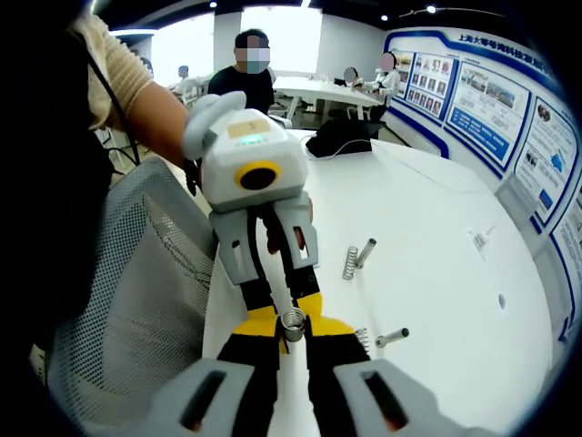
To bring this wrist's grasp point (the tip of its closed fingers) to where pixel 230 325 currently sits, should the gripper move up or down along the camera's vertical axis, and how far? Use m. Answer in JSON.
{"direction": "down", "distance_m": 0.060}

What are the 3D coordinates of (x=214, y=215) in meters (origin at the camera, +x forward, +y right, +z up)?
(0.145, -0.064, 0.008)

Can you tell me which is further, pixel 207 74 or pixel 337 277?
pixel 207 74

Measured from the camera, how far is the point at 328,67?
298.1 cm

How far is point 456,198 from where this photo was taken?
44.9 cm

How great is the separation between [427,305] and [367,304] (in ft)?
0.362

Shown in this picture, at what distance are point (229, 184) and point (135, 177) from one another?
15.4 cm

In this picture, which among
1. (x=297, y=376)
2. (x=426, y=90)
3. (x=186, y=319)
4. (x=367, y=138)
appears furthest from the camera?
(x=426, y=90)

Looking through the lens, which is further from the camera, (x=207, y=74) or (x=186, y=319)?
(x=207, y=74)

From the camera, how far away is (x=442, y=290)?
243 millimetres

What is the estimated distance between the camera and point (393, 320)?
0.706 ft

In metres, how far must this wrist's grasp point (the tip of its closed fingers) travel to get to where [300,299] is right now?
0.013

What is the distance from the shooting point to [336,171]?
0.449 meters

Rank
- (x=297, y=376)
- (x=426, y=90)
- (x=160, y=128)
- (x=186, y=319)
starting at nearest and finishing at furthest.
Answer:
(x=297, y=376), (x=160, y=128), (x=186, y=319), (x=426, y=90)

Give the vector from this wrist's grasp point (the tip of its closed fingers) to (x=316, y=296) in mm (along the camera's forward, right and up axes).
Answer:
(14, 13, 7)

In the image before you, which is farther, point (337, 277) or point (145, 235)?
point (337, 277)

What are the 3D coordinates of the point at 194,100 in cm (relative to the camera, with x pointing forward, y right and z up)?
(290.2, -203.4, 253.8)

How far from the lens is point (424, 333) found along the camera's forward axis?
0.197 m

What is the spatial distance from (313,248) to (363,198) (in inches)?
11.03

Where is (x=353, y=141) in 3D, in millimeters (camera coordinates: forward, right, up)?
(521, 178, 253)

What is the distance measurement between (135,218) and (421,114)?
3.539 meters

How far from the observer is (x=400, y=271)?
26.8 centimetres

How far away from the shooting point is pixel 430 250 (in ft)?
0.988

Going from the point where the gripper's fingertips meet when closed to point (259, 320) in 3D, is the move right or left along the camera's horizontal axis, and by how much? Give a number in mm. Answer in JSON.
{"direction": "left", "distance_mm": 23}

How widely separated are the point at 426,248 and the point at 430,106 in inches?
121.57

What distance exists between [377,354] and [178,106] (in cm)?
42.2

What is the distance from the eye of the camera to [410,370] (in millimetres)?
162
